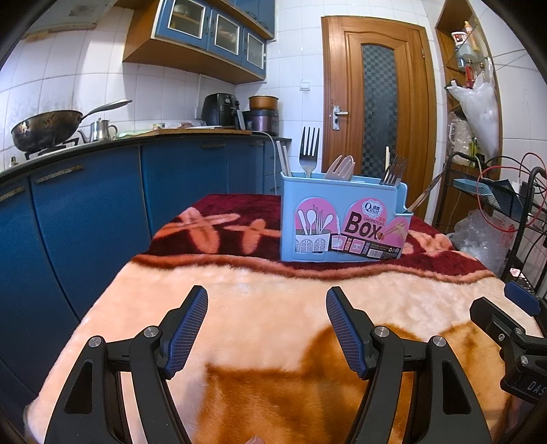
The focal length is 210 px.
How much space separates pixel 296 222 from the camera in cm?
25.0

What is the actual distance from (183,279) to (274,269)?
4.13 inches

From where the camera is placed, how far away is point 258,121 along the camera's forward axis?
1.344m

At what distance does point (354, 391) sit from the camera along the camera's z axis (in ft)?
0.343

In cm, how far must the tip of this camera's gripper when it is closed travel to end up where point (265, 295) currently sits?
7.4

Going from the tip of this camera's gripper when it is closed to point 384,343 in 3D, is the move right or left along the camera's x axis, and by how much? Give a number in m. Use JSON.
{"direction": "right", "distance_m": 0.045}

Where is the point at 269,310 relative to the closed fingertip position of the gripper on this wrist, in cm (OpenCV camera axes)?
(0.0, 3.5, 5.2)

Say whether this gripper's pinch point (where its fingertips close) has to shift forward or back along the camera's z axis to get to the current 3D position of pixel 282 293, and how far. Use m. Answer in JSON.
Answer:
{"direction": "forward", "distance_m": 0.073}

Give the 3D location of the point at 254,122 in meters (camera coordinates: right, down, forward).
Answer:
(-0.103, -0.794, 1.350)

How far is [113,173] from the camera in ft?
1.584

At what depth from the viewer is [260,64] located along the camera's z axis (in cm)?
127.7

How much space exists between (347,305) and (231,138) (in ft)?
3.336

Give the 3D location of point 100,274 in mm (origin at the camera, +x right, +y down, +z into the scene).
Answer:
(-527, 127, 496)

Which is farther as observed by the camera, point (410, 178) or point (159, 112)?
point (410, 178)

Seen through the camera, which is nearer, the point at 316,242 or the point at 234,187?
the point at 316,242

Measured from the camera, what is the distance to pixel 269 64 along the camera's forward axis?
133.6cm

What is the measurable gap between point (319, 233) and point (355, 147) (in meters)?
1.322

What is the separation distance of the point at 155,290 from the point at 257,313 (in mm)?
114

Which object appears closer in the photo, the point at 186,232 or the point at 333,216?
the point at 333,216

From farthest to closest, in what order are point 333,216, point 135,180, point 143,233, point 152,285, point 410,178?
point 410,178 > point 143,233 > point 135,180 > point 333,216 > point 152,285

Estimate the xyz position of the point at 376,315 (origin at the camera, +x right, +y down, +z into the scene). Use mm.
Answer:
(102, 77, 172)

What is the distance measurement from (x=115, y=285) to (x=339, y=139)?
1.487 m

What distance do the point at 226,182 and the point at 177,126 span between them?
438 millimetres

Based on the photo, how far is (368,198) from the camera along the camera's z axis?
23.1cm

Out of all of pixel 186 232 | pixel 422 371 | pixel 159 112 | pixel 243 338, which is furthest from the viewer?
pixel 159 112

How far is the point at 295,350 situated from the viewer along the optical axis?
143 millimetres

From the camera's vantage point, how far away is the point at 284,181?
0.774ft
